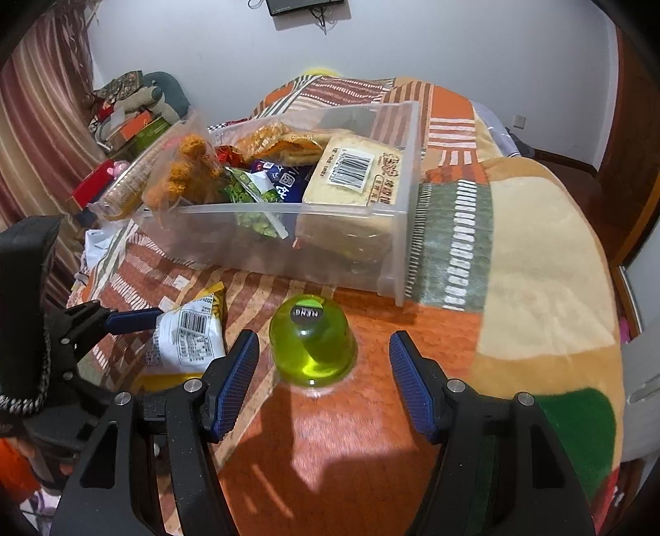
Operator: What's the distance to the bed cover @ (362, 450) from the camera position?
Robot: 4.0 inches
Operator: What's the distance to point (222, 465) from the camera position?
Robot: 4.1 inches
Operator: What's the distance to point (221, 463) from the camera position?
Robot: 4.1 inches
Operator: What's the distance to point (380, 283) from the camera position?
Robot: 5.9 inches
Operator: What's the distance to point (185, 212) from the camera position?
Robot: 5.7 inches
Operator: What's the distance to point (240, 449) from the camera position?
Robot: 4.3 inches
